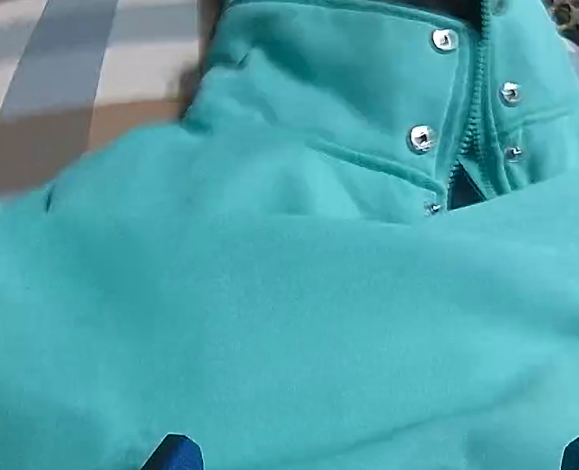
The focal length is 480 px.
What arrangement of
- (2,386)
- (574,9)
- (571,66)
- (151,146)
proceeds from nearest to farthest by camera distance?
(2,386), (151,146), (571,66), (574,9)

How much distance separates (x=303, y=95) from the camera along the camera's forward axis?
0.629ft

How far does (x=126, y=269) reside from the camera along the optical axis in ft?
0.460

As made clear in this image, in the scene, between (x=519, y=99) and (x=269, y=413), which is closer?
(x=269, y=413)

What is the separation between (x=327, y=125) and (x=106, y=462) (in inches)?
5.64

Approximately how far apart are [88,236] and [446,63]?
0.160 m

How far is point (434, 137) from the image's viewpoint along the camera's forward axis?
0.200 m

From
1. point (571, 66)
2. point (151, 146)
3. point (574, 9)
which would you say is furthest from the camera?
point (574, 9)

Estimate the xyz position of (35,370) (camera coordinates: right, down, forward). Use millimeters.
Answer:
(-74, 34, 120)

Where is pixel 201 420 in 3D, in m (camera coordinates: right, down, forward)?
(-0.024, 0.047, 0.119)

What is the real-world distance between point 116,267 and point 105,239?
1.1 centimetres

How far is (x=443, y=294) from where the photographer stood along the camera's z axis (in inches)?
5.70

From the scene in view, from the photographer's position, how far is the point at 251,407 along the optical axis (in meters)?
0.122

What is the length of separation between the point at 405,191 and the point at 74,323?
0.434 feet

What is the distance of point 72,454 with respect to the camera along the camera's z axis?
107mm

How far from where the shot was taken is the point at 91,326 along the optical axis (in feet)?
0.432

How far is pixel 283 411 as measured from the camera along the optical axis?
12.2 centimetres

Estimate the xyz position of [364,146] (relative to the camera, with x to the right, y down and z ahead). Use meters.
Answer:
(0.029, -0.036, 0.192)

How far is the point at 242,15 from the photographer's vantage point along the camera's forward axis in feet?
0.636

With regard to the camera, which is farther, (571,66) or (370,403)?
(571,66)

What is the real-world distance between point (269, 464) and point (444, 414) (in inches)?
2.08

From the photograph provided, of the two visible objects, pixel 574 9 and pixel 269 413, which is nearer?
pixel 269 413

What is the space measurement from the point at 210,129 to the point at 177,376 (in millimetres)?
95
